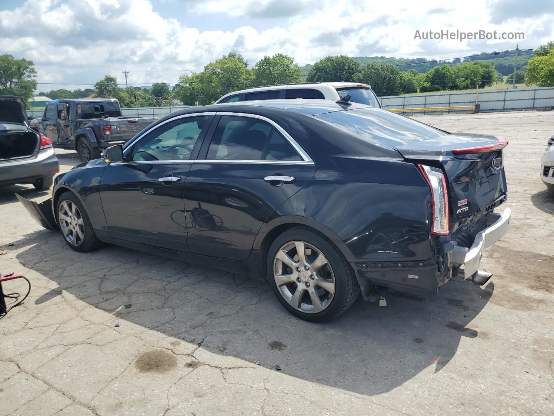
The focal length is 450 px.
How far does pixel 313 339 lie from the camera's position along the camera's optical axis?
11.0ft

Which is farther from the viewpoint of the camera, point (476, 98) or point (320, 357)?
point (476, 98)

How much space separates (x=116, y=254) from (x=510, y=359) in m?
4.28

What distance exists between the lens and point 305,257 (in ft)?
11.3

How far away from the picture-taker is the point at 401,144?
346 cm

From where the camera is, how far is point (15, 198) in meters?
9.02

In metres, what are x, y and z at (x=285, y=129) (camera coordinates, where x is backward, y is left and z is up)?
(-3.62, -0.07, 0.64)

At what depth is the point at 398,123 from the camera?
4.12 metres

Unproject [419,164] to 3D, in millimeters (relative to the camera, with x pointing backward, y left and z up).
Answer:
(-3027, -967, 298)

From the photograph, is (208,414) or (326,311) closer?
(208,414)

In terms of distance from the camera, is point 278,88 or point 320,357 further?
point 278,88

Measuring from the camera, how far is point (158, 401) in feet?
8.94

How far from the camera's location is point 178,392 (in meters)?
2.80

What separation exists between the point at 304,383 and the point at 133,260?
302 centimetres

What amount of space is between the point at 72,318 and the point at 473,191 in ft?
11.2

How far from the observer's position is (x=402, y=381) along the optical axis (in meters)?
2.80

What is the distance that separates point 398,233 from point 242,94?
743cm

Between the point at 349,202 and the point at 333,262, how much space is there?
462mm

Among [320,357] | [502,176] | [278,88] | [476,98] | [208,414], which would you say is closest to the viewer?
[208,414]

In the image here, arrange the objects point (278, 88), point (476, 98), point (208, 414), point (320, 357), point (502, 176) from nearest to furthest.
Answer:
point (208, 414) < point (320, 357) < point (502, 176) < point (278, 88) < point (476, 98)

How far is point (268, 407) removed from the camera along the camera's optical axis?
262 centimetres

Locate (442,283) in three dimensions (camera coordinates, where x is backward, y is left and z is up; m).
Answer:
(-3.14, -1.17, -0.53)

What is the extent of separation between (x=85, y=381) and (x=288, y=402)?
137 centimetres
